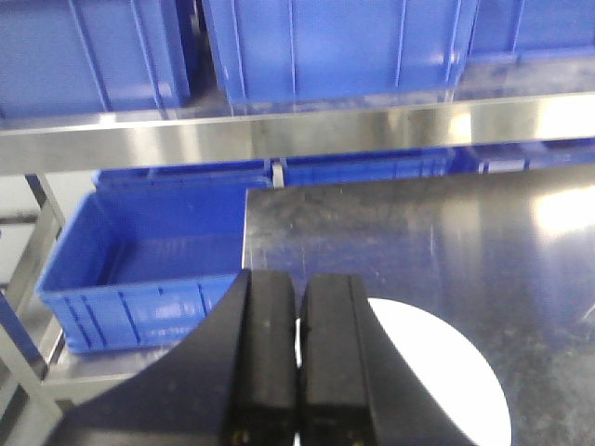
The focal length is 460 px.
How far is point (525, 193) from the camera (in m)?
0.562
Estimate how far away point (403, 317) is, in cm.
40.8
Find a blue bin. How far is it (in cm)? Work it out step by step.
Position in the image: (280, 50)
Endpoints: (212, 51), (467, 51)
Size in pixels = 467 - 212 = 255 px
Physical size: about 32.4 cm
Depth = focal length * physical size / size in pixels = 460 * 32.4 / 255 = 58.4 cm
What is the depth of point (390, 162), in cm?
103.0
